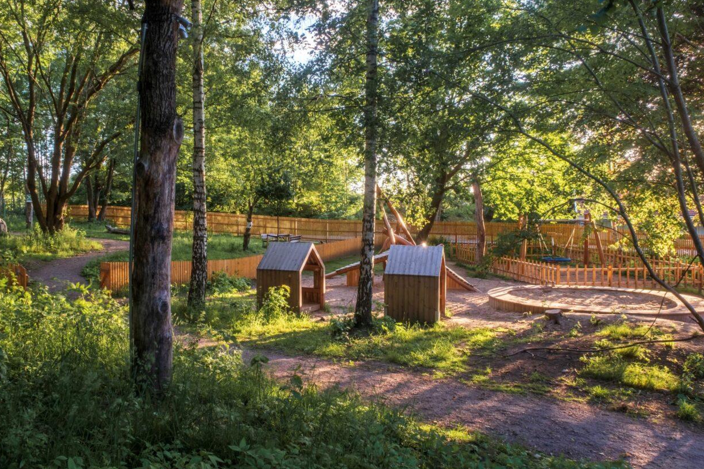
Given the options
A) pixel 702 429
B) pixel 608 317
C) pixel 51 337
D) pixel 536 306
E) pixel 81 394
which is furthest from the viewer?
pixel 536 306

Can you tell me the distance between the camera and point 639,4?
7.53 metres

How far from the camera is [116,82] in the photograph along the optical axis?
18.9 meters

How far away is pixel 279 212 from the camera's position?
3098 centimetres

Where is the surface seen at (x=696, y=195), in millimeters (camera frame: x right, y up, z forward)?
(5147, 591, 7633)

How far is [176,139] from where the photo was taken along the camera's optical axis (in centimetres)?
431

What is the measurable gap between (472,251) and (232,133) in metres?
15.5

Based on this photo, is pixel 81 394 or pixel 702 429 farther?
pixel 702 429

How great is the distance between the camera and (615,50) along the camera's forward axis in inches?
343

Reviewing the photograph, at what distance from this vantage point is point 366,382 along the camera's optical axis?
6740mm

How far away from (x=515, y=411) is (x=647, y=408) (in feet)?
5.88

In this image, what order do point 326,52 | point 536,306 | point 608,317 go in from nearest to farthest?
1. point 326,52
2. point 608,317
3. point 536,306

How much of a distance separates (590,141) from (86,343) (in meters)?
10.2

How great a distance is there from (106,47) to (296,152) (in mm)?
8869

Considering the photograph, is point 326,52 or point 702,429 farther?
point 326,52

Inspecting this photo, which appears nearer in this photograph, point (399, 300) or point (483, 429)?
point (483, 429)

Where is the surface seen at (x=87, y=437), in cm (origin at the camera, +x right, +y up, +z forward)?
(-165, -127, 301)

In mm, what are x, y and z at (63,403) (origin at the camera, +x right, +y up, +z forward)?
(-1997, -1165, 3332)

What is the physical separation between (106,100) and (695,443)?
2401 cm

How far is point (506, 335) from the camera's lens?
33.9ft

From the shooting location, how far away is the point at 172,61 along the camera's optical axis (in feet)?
14.3

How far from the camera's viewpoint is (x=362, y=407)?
492 centimetres

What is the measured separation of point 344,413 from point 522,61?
249 inches
